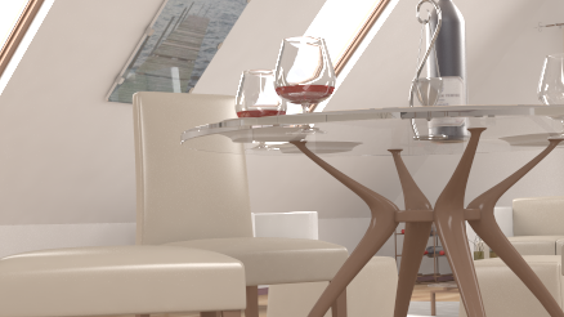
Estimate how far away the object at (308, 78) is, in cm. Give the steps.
Edge pixels: (305, 35), (305, 111)
Real size: about 16.5 cm
Apparent size = 111 - 35 = 76 px
Focal length: about 1140 px
Depth = focal length * real size / apparent size = 1140 * 16.5 / 76 = 247.5 cm
